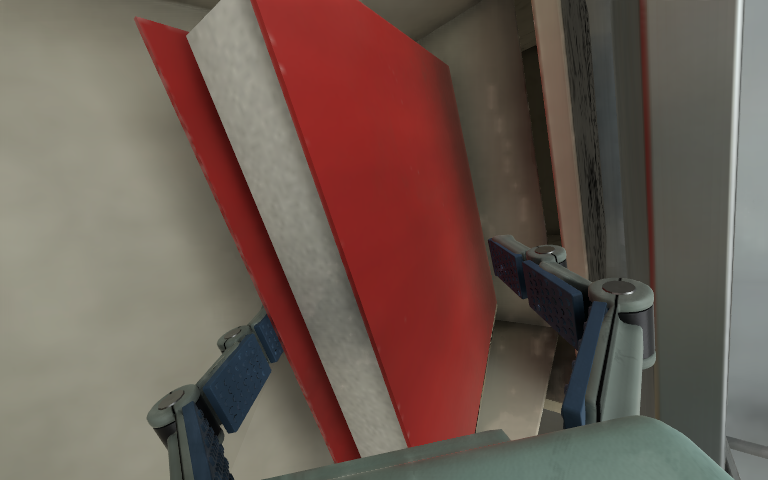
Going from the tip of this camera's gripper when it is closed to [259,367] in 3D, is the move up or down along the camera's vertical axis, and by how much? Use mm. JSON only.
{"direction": "down", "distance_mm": 33}

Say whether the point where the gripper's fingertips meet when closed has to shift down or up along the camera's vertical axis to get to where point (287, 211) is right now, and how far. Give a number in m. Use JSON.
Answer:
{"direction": "up", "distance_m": 0.042}

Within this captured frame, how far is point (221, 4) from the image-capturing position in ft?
0.333

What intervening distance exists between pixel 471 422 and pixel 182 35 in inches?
12.25

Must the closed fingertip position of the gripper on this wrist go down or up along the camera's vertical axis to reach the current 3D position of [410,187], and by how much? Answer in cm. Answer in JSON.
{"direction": "up", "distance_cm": 6.3}

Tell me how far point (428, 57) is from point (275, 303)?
24.4cm

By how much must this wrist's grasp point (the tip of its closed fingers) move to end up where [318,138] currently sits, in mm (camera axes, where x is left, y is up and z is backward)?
(28, 68, 64)

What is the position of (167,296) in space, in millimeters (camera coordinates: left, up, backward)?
(134, -35, -169)

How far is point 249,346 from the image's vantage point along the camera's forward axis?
12.9 cm

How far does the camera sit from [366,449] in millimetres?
169

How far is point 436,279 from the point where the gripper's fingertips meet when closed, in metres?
0.044

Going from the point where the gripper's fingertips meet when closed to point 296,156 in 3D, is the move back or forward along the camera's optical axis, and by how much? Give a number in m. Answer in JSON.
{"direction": "back", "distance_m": 0.056}

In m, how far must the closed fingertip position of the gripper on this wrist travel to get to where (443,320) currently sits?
0.057

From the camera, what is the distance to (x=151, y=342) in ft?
0.532

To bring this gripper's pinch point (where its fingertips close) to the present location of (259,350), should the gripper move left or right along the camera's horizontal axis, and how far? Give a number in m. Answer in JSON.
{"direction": "left", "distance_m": 0.065}

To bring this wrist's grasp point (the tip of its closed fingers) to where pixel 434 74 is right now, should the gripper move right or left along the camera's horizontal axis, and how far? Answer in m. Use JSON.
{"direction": "right", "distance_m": 0.045}

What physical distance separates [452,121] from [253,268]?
25.3cm

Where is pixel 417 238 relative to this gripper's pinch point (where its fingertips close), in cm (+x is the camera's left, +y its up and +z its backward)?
(-1.9, 3.0, -0.6)

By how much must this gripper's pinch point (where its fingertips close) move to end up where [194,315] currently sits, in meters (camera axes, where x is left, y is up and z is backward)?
(0.127, -0.020, -0.011)

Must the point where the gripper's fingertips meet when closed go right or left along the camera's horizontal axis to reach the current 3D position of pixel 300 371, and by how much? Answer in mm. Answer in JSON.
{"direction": "left", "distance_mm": 52}
